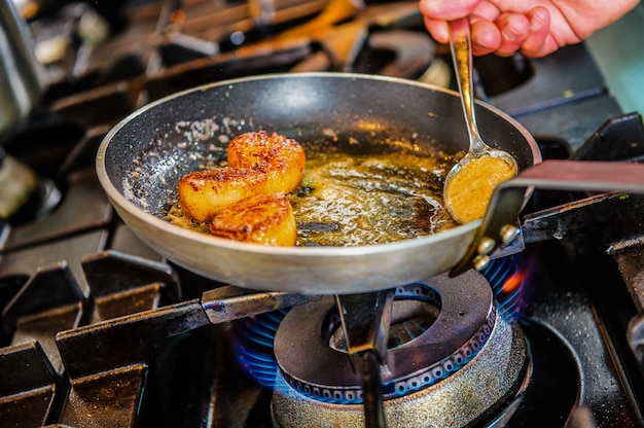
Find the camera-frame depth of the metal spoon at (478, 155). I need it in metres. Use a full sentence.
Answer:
Looking through the camera, the metal spoon at (478, 155) is about 0.623 metres away.
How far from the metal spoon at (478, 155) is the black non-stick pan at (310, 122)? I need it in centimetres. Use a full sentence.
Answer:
The Euclidean distance from the black non-stick pan at (310, 122) to the metal spoon at (478, 155) measures 15.3 centimetres.
